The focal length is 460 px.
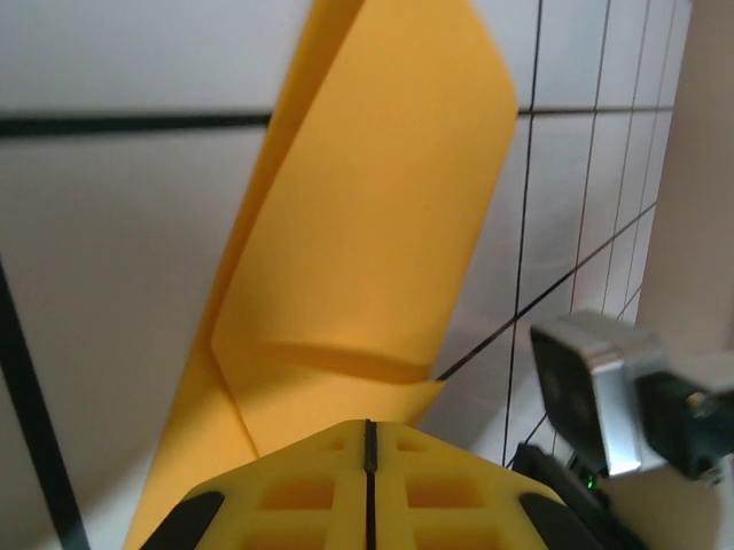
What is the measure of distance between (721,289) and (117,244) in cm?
67.7

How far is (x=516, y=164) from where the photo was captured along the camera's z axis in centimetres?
19.9

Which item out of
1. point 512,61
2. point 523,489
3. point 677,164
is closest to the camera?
point 523,489

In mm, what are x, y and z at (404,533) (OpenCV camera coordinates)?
(5, 32, 56)

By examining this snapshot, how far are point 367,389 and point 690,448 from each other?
0.088 metres

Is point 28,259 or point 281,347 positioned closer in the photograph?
point 28,259

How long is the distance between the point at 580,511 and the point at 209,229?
0.497 feet

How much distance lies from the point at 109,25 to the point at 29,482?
0.248ft

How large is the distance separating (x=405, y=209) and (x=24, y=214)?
97 millimetres

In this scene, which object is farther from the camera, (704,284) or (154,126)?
(704,284)

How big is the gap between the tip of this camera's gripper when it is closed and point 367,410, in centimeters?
5.1

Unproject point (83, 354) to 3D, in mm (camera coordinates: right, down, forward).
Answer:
(-48, 13, 77)

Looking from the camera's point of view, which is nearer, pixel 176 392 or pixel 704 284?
pixel 176 392

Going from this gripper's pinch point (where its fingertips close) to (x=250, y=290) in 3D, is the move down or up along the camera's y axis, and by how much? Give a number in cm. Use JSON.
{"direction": "up", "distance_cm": 3.1}

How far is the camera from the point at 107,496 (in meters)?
0.085

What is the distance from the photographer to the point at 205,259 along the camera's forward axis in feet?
0.302

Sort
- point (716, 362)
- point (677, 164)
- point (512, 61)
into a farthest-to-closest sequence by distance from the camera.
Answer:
point (677, 164), point (512, 61), point (716, 362)

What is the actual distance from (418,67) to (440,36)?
0.050 ft

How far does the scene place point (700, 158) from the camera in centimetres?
52.5

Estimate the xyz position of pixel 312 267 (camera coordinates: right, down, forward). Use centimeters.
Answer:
(-1.3, -0.3, 11.5)

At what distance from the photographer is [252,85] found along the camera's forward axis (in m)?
0.092

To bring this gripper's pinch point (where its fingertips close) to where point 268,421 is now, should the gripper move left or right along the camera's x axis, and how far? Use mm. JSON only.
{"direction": "left", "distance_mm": 25}

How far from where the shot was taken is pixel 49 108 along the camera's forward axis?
0.067 meters

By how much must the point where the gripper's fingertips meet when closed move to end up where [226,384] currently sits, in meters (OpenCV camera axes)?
(-0.033, -0.010, 0.008)

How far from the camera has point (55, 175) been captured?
0.228 feet

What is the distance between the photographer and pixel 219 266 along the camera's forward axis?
0.095 m

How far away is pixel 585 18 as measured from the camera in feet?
0.754
